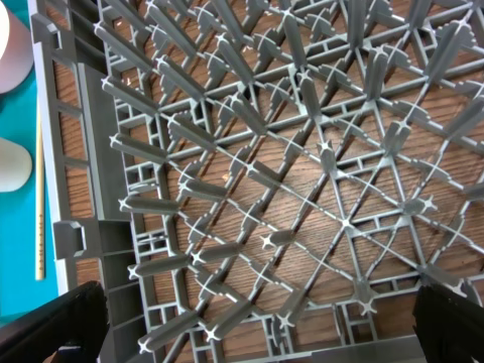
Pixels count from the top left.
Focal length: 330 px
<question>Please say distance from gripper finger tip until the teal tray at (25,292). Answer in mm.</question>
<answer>399 mm.</answer>
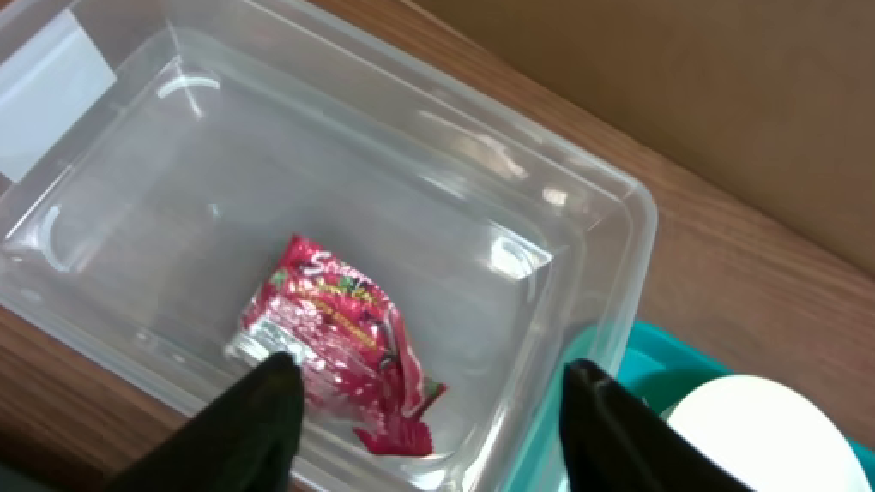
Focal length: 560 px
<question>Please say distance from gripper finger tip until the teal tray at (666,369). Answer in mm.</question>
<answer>293 mm.</answer>
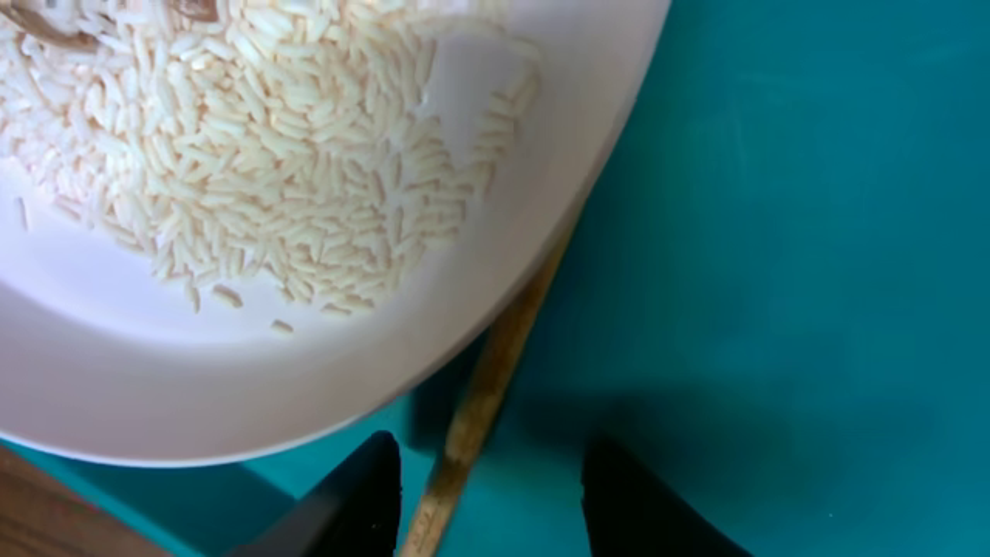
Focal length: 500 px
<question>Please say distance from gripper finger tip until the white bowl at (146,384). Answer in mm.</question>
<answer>69 mm.</answer>
